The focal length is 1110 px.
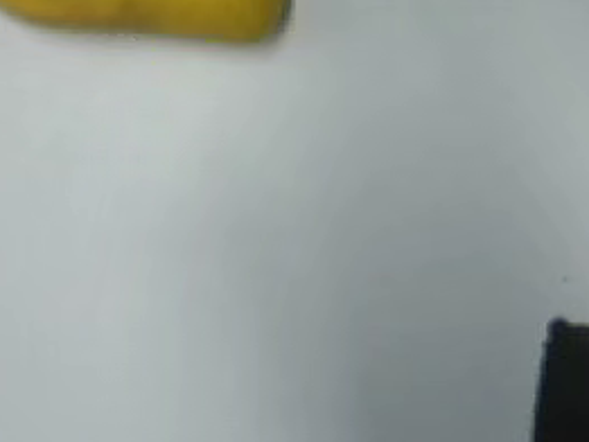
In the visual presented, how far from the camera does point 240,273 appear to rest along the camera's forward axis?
0.422 metres

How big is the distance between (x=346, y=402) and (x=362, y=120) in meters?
0.106

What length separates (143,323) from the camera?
16.57 inches

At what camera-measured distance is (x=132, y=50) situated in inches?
16.42

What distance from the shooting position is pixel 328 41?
0.422 metres

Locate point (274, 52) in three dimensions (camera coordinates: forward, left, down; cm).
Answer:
(42.1, 0.8, -6.4)

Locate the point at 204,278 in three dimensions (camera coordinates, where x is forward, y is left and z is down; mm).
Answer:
(421, 34, 22)

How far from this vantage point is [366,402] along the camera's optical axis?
42.6cm

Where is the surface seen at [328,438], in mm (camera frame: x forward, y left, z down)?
(426, -12, 80)

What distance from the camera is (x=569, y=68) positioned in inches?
16.81

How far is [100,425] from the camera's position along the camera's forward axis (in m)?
0.421

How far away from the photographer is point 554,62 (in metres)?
0.426

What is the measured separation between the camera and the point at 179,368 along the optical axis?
422mm

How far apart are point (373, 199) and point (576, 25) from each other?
0.102 metres
